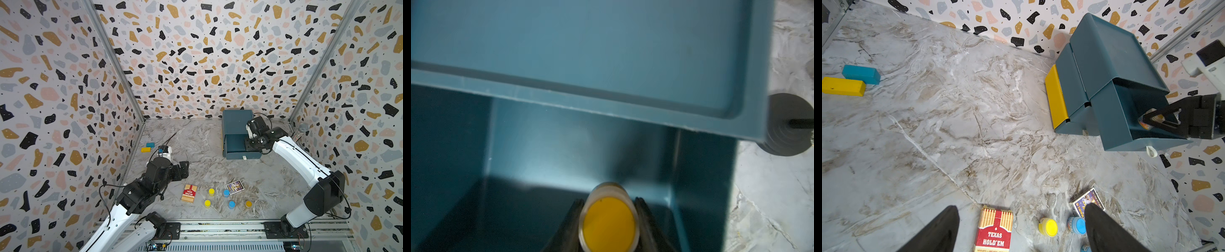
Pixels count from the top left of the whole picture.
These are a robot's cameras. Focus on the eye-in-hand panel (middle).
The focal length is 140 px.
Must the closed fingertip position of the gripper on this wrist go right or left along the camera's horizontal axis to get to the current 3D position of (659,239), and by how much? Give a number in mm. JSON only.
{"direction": "right", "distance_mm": 21}

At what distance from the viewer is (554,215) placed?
0.430ft

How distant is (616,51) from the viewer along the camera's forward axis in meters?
0.063

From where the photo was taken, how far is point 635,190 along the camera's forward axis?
0.424 ft

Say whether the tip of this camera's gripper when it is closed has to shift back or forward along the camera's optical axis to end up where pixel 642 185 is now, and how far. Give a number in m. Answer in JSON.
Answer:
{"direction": "forward", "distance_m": 0.034}

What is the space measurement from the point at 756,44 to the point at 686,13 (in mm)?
32

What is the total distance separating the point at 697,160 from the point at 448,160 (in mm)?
179

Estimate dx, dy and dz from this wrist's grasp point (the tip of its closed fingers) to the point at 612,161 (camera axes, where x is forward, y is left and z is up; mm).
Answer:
(35, -2, 19)

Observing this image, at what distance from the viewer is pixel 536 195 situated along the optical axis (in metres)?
0.132

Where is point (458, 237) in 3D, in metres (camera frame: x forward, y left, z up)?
(0.120, 0.128, -0.089)

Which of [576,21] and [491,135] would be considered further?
[491,135]

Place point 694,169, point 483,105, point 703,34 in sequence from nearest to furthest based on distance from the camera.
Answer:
1. point 703,34
2. point 694,169
3. point 483,105

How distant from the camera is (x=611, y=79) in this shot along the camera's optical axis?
2.49 inches

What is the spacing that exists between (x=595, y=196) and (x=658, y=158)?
0.238 ft

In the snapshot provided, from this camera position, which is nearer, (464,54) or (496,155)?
(464,54)

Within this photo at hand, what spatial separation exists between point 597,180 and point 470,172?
0.355 ft

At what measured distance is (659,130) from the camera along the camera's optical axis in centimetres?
12.7

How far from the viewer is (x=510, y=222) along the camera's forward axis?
133 millimetres

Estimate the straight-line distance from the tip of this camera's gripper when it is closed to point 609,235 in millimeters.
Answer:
23

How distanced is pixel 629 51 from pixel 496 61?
0.062 m

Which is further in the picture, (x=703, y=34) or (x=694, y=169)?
(x=694, y=169)

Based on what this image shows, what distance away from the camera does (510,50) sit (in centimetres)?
6.5

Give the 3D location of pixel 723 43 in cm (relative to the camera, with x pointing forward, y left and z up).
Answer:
(6.2, -5.0, 3.3)

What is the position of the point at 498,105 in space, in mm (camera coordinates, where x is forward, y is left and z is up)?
(132, 104, 17)

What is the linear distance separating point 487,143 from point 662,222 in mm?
175

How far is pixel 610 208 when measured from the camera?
0.243 ft

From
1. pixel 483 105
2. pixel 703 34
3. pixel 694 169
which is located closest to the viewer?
pixel 703 34
